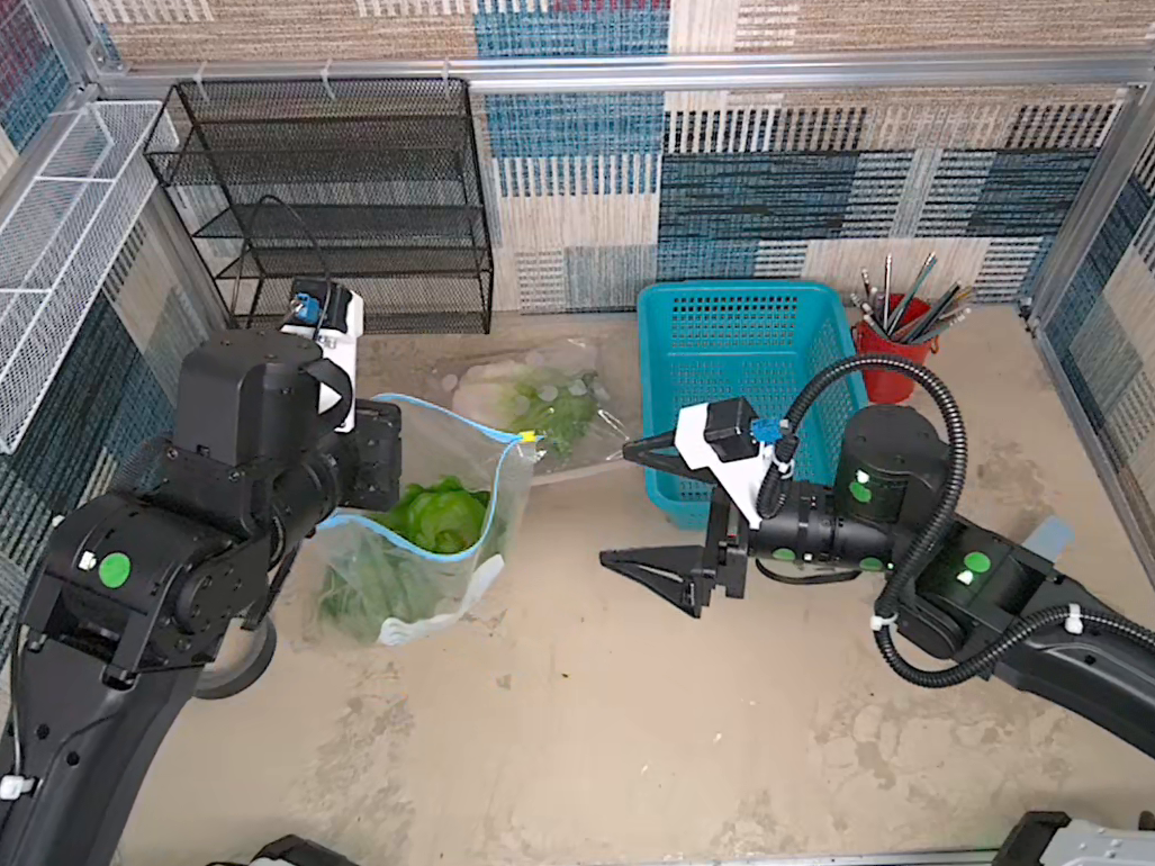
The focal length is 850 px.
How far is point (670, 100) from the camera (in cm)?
101.5
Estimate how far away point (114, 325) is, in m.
1.008
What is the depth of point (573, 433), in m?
1.026
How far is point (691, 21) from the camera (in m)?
0.935
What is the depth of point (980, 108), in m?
1.026
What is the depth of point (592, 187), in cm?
110.8
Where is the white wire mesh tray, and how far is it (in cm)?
(56, 246), 82.9 cm
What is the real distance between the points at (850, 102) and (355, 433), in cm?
76.1
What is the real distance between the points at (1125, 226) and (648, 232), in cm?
59.7
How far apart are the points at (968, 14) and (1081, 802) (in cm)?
81.9
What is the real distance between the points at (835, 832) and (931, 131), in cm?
80.6
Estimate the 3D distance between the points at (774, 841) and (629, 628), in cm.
24.8
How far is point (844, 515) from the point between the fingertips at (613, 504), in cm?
16.5
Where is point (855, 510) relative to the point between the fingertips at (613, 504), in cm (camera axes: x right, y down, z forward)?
15.2, -0.7, -8.5
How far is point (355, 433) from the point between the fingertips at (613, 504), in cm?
19.4
